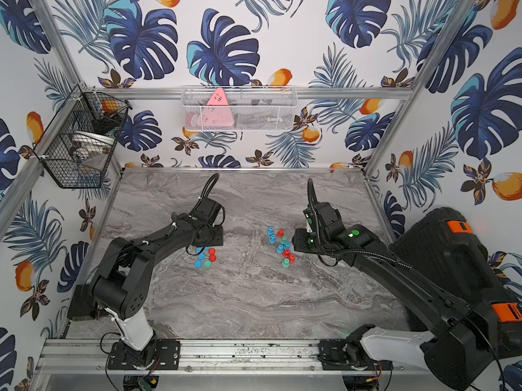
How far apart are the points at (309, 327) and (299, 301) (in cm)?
8.2
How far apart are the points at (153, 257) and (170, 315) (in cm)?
44.1
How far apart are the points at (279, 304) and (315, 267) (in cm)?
19.5
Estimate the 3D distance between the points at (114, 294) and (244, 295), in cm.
49.8
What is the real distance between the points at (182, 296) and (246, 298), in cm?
21.4
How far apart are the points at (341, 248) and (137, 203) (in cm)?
85.5
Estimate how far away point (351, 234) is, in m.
0.562
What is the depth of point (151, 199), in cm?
113.8
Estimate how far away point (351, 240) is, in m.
0.556
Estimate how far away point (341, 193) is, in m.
1.168
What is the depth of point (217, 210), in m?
0.776
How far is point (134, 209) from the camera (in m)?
1.100
